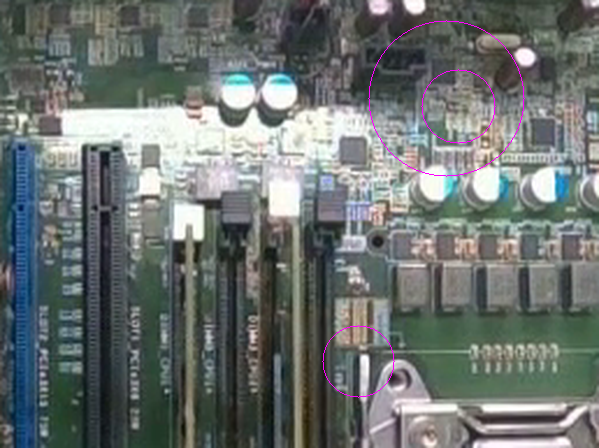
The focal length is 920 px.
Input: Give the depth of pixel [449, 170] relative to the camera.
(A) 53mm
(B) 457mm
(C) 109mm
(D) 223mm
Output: D
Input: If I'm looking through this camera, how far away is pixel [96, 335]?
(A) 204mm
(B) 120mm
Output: A
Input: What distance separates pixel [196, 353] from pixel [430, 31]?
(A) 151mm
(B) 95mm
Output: B
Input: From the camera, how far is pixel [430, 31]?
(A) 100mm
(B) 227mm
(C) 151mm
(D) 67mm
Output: B
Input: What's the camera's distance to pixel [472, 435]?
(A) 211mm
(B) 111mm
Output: A
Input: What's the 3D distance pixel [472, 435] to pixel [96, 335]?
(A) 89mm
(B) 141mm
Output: A
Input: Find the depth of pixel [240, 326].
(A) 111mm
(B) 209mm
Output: B
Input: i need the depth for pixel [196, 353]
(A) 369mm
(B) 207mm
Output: B
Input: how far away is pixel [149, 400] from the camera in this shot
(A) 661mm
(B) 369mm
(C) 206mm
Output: C
